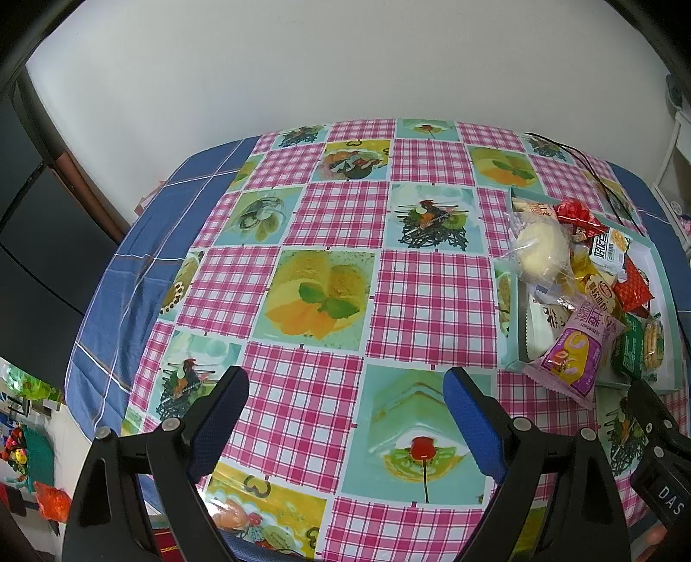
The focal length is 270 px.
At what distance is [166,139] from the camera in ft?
1.908

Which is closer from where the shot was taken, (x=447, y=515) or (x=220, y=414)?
(x=220, y=414)

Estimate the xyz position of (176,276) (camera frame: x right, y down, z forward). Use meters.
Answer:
(-0.249, -0.031, 0.338)

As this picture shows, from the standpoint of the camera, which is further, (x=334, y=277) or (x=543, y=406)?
(x=334, y=277)

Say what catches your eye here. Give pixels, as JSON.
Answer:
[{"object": "purple pack", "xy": [575, 350]}]

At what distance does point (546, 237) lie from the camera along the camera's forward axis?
174 mm

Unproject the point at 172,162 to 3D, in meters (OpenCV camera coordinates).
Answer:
(-0.561, -0.441, 0.653)

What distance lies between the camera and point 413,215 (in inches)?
12.08

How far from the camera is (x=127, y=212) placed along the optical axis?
0.931m

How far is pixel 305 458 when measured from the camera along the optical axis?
189 mm

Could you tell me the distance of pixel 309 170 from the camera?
39.0 cm

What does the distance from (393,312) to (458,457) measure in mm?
145

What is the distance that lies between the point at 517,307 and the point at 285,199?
332 mm

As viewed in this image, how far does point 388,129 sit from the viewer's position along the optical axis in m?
0.414

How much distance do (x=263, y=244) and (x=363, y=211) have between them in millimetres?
135

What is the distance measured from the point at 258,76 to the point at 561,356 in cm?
68.9

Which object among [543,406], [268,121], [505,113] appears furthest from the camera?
[268,121]

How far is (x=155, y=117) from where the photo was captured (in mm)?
510
